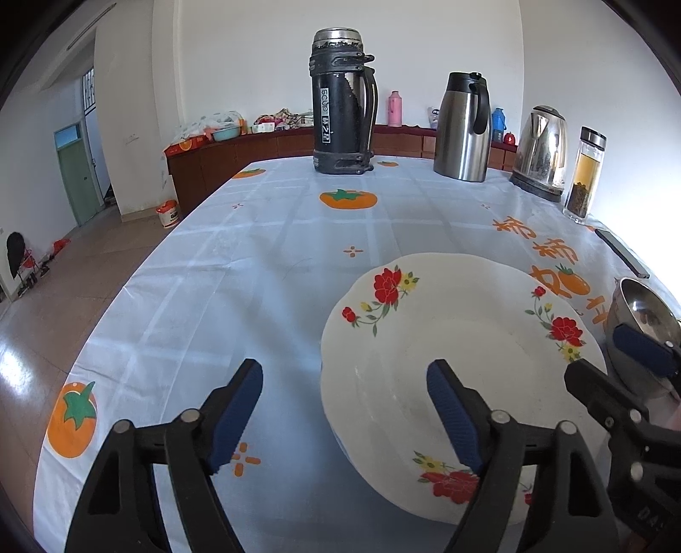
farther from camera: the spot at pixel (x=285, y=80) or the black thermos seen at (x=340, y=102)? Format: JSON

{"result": "spot at pixel (x=285, y=80)"}

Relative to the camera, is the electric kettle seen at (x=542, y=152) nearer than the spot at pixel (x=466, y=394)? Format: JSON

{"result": false}

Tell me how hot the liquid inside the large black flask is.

I can't tell from the photo how hot any liquid inside the flask is, or whether it holds any.

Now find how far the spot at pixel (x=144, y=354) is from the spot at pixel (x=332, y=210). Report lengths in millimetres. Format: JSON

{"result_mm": 293}

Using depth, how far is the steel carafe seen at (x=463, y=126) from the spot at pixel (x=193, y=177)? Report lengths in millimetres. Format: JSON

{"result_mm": 2493}

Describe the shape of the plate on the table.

The plate is round with a gently scalloped edge.

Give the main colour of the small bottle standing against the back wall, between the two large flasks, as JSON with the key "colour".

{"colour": "pink"}

